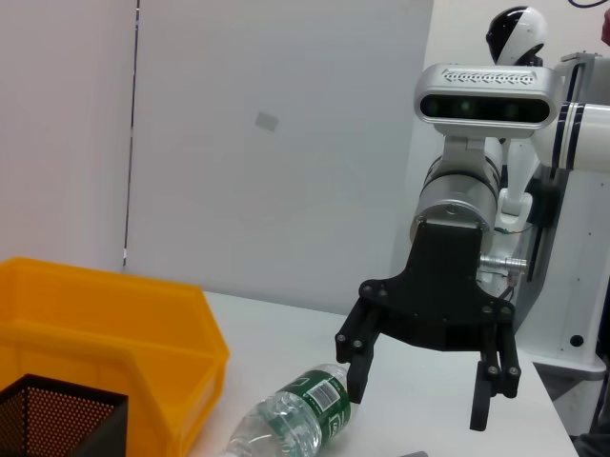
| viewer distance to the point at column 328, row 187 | 31.7 inches |
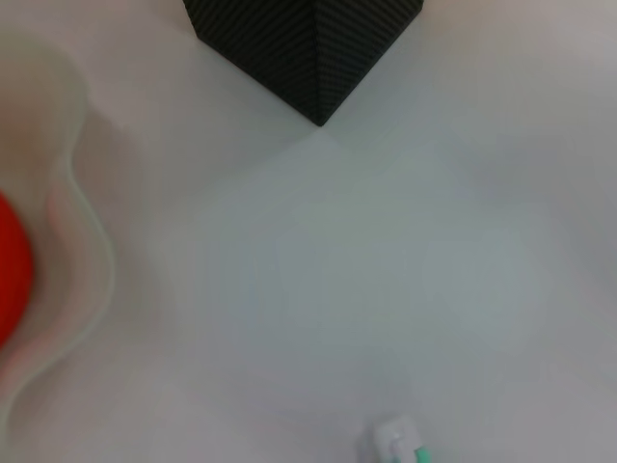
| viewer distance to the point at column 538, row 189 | 9.1 inches |
